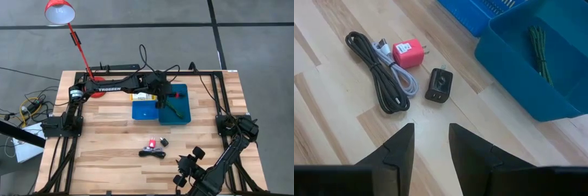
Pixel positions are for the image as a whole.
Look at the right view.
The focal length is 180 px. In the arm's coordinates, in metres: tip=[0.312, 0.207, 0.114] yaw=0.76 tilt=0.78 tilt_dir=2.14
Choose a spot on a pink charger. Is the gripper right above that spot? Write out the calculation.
Pink charger: pixel (408, 53)
Going straight down, the gripper lands at: (404, 153)
Error right in the picture ≈ -0.002 m
Error up in the picture ≈ 0.137 m
Picture right, in the arm's axes = (cos(yaw), sin(yaw)) = (cos(0.76), sin(0.76)) = (0.725, 0.689)
Picture up, in the arm's axes = (-sin(yaw), cos(yaw)) = (-0.689, 0.725)
Move = error right * picture right + error up * picture up = -0.002 * (0.725, 0.689) + 0.137 * (-0.689, 0.725) = (-0.096, 0.098) m
New position = tip + move = (0.312, 0.207) + (-0.096, 0.098) = (0.216, 0.305) m
Distance to move = sqrt((-0.096)^2 + 0.098^2) = 0.137 m
Lined up (within 0.02 m)? 0.137 >= 0.02, so no
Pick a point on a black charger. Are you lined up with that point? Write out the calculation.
Black charger: pixel (439, 85)
Going straight down, the gripper lands at: (404, 153)
Error right in the picture ≈ 0.042 m
Error up in the picture ≈ 0.089 m
Picture right, in the arm's axes = (cos(yaw), sin(yaw)) = (cos(0.76), sin(0.76)) = (0.725, 0.689)
Picture up, in the arm's axes = (-sin(yaw), cos(yaw)) = (-0.689, 0.725)
Move = error right * picture right + error up * picture up = 0.042 * (0.725, 0.689) + 0.089 * (-0.689, 0.725) = (-0.031, 0.093) m
New position = tip + move = (0.312, 0.207) + (-0.031, 0.093) = (0.281, 0.300) m
Distance to move = sqrt((-0.031)^2 + 0.093^2) = 0.098 m
Lined up (within 0.02 m)? 0.098 >= 0.02, so no
